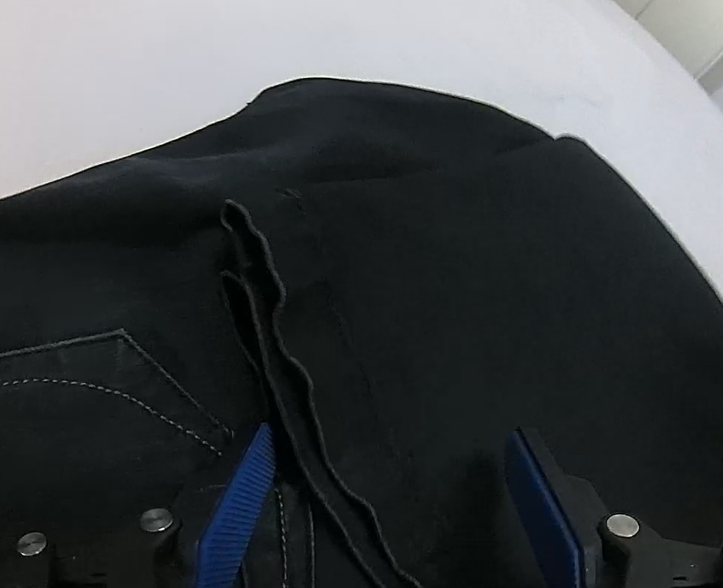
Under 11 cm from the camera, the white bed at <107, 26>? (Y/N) N
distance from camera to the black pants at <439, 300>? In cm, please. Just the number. 13.7
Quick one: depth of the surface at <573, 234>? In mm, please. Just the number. 179
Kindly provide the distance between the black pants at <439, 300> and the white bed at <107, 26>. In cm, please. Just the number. 22.0
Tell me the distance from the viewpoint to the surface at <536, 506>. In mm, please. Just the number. 79
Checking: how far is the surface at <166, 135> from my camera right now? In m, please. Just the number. 0.157
